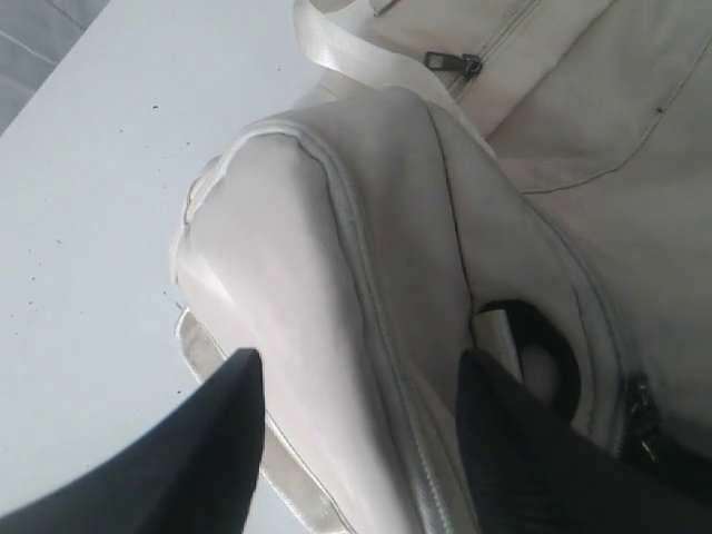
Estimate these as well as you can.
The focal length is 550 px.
Q: The zipper slider located at x=468, y=63 to the right of the gripper?
[A] Yes [B] No
A: A
Q: Need to move the gripper toward the pale webbing handle located at x=335, y=49 — which way sideways should it go?
[A] right [B] left
A: B
Q: Which vertical direction in the image should the gripper move in to line up with the pale webbing handle located at x=335, y=49?
[A] down [B] up
A: B
